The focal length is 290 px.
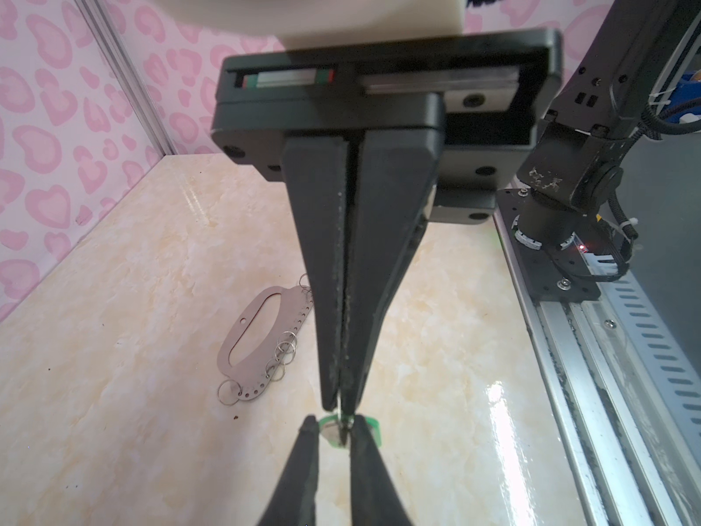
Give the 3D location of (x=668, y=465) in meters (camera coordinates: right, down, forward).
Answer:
(0.252, 0.151, 0.252)

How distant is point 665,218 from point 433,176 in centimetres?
53.1

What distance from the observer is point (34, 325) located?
1.268ft

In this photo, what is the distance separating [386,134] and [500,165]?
0.046 m

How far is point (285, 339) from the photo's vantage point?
1.137 ft

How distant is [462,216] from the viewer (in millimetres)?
125

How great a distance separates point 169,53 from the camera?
59.3cm

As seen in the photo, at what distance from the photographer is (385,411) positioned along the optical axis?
0.290 m

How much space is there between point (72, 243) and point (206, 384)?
1.451 ft

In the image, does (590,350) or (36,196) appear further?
(36,196)

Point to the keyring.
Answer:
(276, 372)

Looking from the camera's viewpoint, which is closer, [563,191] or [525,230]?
[563,191]

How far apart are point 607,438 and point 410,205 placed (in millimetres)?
319

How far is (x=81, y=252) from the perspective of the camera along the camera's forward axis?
1.583ft

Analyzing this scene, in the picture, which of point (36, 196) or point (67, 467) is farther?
point (36, 196)

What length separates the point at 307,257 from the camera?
8.7 centimetres

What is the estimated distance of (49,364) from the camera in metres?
0.346

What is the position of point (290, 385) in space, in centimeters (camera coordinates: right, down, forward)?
(-6.5, 12.2, 31.1)

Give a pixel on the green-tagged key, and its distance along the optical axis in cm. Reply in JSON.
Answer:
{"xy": [332, 433], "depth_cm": 9.5}
